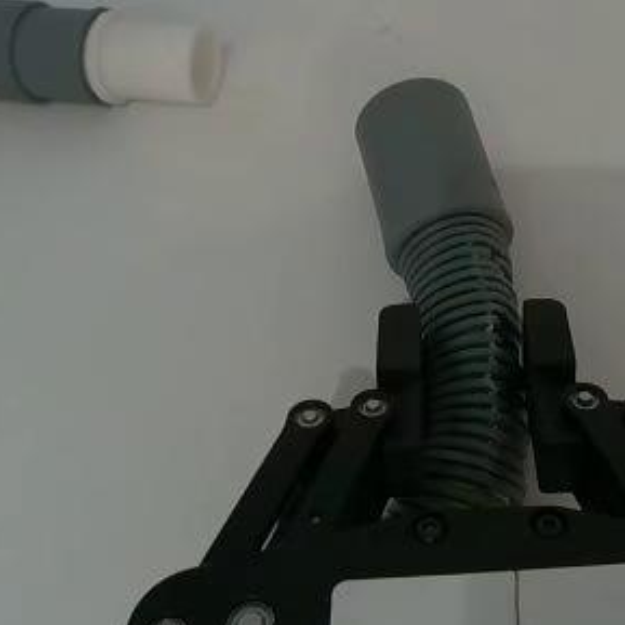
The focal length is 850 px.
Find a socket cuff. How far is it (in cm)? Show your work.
Pixel: (418, 161)
Opposite edges: (369, 181), (483, 147)
Apparent size = sqrt((483 - 369)^2 + (181 - 147)^2) = 119 px
Real size: about 2.5 cm
Distance from the camera = focal length * real size / apparent size = 850 * 2.5 / 119 = 17.9 cm
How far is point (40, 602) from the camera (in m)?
0.158
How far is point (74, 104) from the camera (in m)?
0.211
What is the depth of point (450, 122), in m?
0.181
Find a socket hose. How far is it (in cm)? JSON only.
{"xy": [455, 271], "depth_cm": 16.9}
